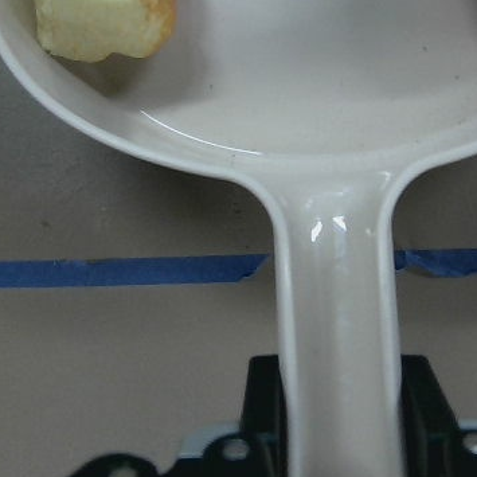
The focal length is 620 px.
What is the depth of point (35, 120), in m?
0.238
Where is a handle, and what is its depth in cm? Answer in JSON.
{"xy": [337, 328], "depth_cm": 15.2}
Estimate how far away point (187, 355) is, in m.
0.226
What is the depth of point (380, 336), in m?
0.151
